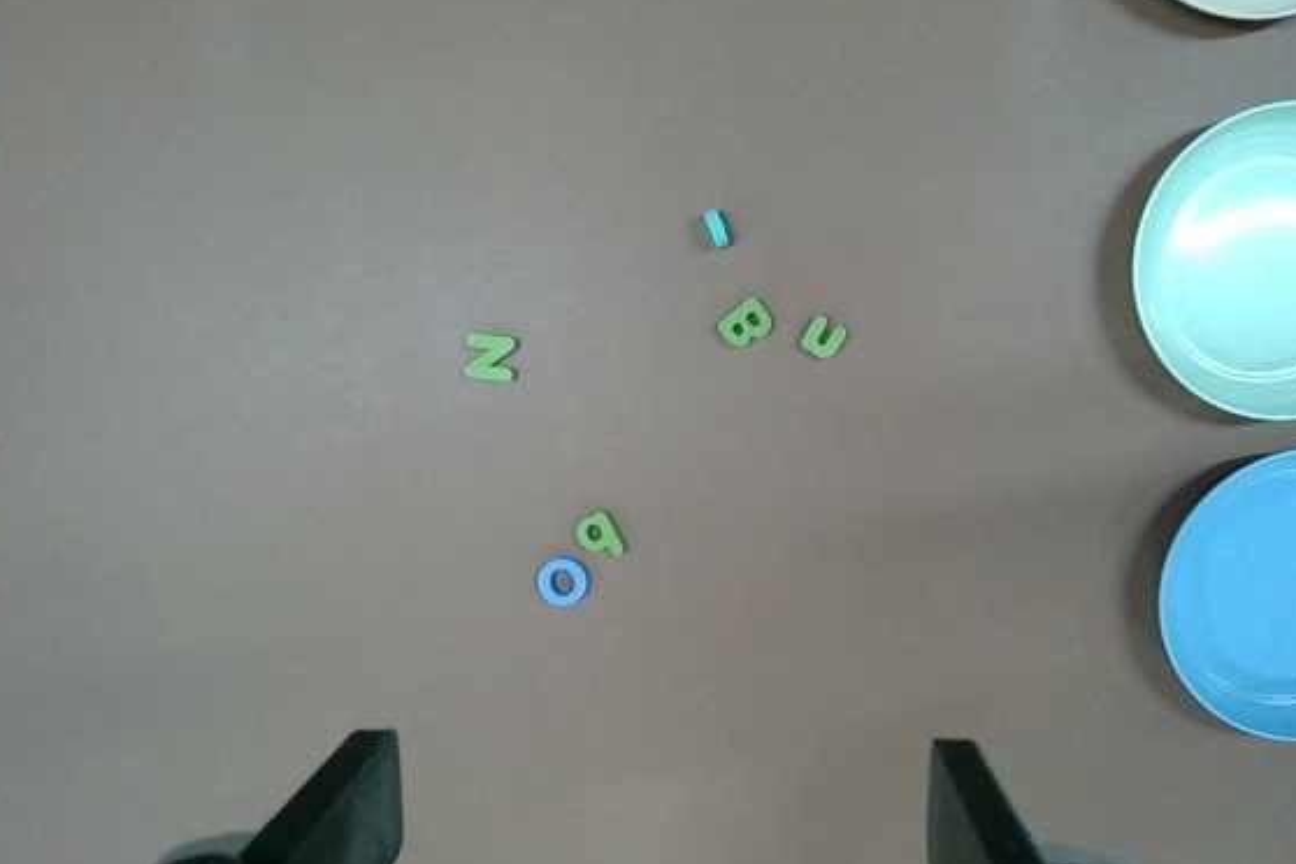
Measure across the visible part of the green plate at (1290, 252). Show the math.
Actual size ≈ 19.8 cm
Edge pixels: (1291, 103), (1291, 416)
Size in pixels = 416 - 103 = 313 px
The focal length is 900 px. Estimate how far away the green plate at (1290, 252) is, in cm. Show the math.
Distance = focal length * actual size / size in pixels = 900 * 19.8 / 313 = 56.9 cm
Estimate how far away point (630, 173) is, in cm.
58.5
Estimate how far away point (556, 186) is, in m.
0.59
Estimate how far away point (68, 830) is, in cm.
63.3
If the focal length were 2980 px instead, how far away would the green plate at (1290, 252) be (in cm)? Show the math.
Distance = focal length * actual size / size in pixels = 2980 * 19.8 / 313 = 188.5 cm
